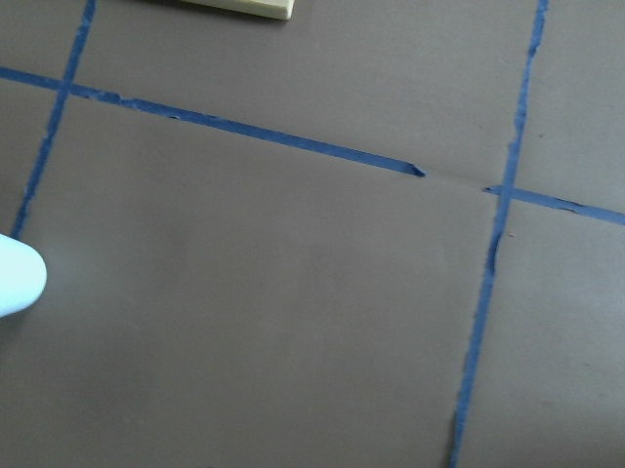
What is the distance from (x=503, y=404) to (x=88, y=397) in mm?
339

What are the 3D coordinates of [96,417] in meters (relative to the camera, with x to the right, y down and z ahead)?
(-0.173, 0.148, 0.359)

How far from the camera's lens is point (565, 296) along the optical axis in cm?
39.0

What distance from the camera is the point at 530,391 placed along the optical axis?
1.243ft

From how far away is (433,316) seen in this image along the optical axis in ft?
1.253

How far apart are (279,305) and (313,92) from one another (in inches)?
7.43

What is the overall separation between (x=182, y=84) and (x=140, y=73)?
37 mm

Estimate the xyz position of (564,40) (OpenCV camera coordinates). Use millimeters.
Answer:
(232, -178, 416)

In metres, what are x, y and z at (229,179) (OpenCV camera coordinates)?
(-0.072, -0.045, 0.386)

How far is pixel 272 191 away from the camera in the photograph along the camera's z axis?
0.387 m

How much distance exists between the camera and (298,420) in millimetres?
367

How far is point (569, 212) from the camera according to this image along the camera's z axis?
398mm

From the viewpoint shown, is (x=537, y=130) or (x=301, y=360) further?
(x=537, y=130)

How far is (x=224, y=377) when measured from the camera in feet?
1.206

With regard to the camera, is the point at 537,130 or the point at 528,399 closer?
the point at 528,399

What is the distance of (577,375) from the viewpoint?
382 millimetres

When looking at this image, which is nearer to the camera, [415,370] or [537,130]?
[415,370]

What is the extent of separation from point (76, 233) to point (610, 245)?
0.459 m

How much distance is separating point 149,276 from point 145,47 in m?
0.201

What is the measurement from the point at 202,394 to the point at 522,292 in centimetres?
28.2

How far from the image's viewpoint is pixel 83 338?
36.5 centimetres
